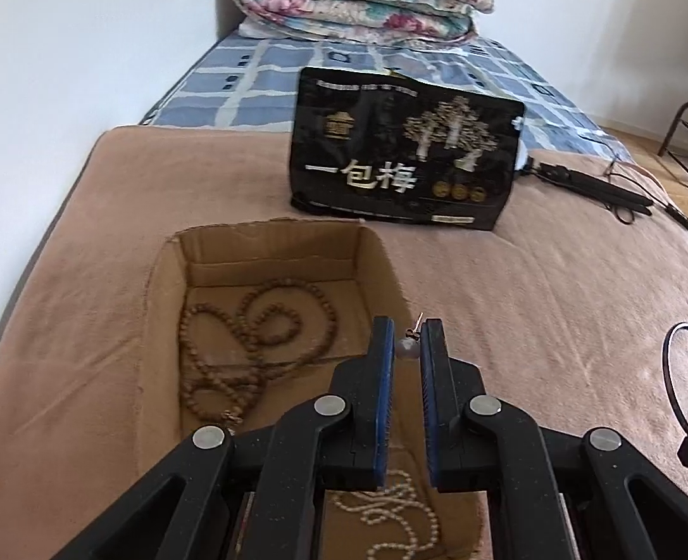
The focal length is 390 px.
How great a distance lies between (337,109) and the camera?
350 millimetres

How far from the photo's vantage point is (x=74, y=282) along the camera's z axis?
12.29 inches

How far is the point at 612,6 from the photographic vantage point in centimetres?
115.1

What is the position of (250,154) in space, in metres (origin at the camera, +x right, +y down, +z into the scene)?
(-0.123, -0.156, 0.475)

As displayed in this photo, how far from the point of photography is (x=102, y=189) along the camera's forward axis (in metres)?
0.400

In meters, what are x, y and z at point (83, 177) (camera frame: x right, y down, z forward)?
(-0.337, -0.113, 0.404)

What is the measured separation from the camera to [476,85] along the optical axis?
0.823m

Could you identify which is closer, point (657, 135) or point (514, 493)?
point (514, 493)

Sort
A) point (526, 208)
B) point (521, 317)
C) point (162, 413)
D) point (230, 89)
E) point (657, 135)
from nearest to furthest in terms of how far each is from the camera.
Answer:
point (162, 413)
point (521, 317)
point (526, 208)
point (230, 89)
point (657, 135)

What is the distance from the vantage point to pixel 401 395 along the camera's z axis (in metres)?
0.260

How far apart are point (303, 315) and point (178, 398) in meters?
0.122

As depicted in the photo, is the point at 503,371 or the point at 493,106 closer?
the point at 503,371

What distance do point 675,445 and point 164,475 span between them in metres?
0.389

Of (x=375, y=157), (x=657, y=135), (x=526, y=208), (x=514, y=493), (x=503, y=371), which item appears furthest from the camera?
(x=657, y=135)

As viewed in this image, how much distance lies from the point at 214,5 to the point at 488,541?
1.157 meters

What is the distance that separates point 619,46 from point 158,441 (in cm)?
218.6

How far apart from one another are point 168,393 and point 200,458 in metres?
0.196

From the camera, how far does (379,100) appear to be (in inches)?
13.58

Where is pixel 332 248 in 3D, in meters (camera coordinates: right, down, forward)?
(-0.010, -0.026, 0.326)

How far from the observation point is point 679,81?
137.2 centimetres

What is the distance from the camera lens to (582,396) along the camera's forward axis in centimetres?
27.9

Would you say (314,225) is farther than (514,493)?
Yes

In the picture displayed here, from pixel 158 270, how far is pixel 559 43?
1872 millimetres
